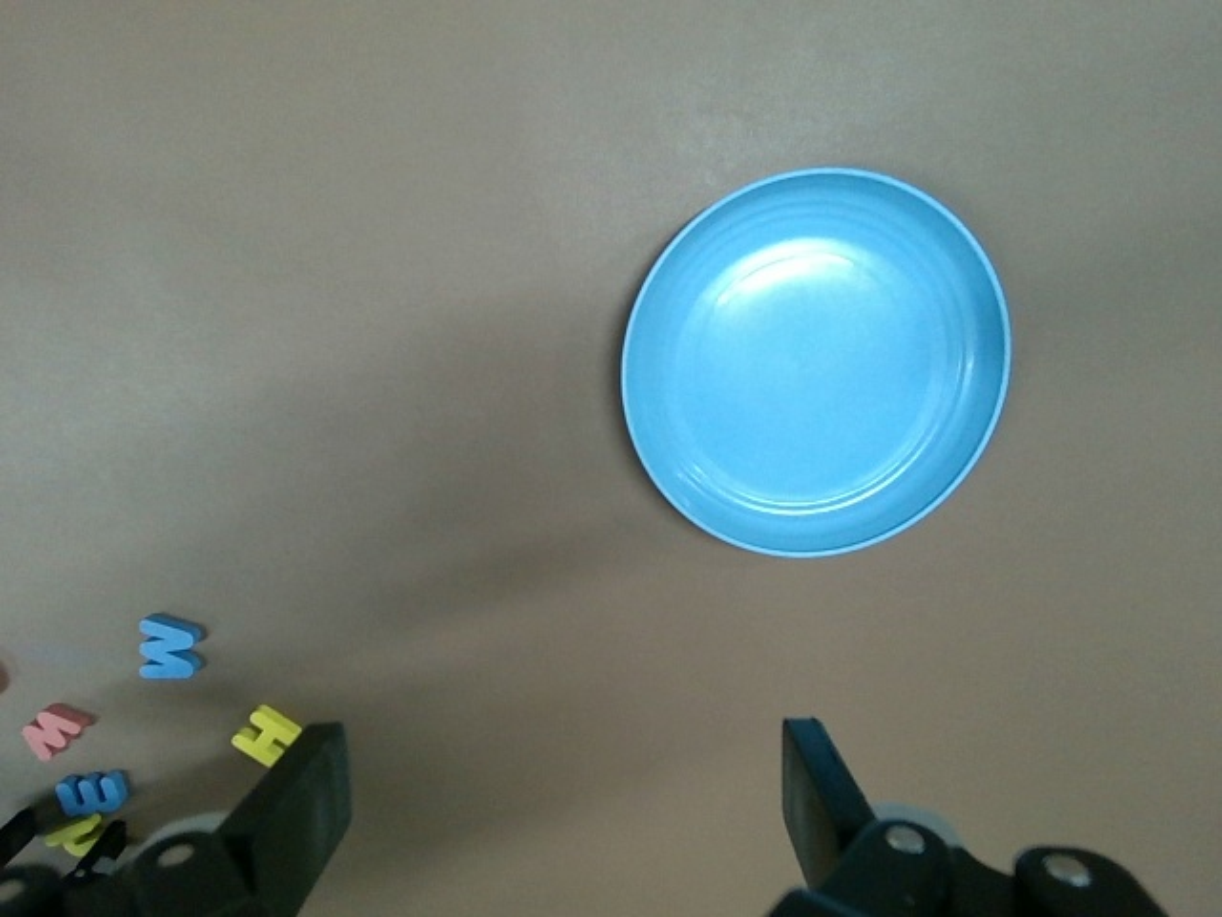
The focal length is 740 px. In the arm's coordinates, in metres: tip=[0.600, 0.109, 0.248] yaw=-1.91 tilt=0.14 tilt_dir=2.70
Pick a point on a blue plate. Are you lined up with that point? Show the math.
Blue plate: pixel (816, 344)
Where the gripper would land: (597, 453)
Error right in the picture ≈ 0.116 m
Error up in the picture ≈ 0.060 m
Picture right, in the arm's axes = (cos(yaw), sin(yaw)) = (cos(-1.91), sin(-1.91)) = (-0.333, -0.943)
Picture up, in the arm's axes = (-sin(yaw), cos(yaw)) = (0.943, -0.333)
Move = error right × picture right + error up × picture up = 0.116 × (-0.333, -0.943) + 0.060 × (0.943, -0.333) = (0.018, -0.129) m
Target = tip + move = (0.600, 0.109) + (0.018, -0.129) = (0.618, -0.020) m
Distance to move = √(0.018² + (-0.129)²) = 0.130 m
Lined up (within 0.02 m)? 0.130 ≥ 0.02, so no
